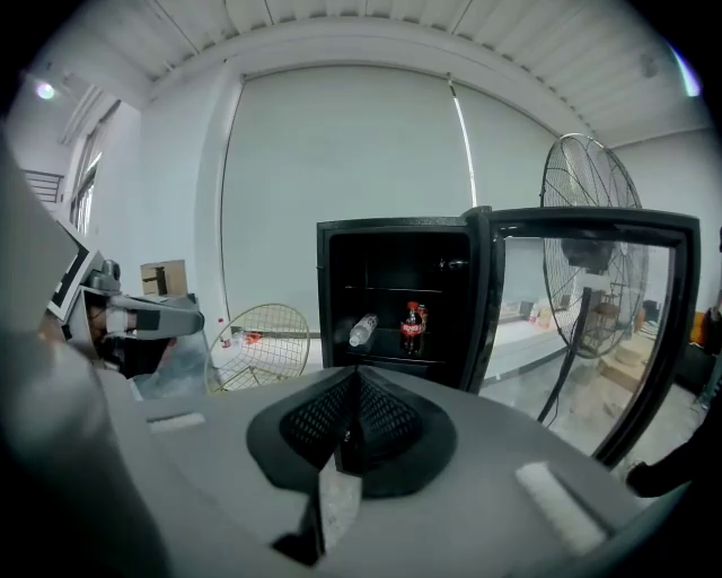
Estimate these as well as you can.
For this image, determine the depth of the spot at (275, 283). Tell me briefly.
That's 986 millimetres.
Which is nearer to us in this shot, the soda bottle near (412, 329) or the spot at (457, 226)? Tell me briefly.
I'd say the spot at (457, 226).
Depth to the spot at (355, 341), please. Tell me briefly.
Maybe 500 millimetres.
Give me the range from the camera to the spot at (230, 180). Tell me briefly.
Roughly 873 millimetres from the viewpoint.
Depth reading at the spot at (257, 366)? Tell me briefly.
Looks like 831 millimetres.
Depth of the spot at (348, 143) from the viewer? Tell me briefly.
The camera is 850 millimetres from the spot at (348, 143).
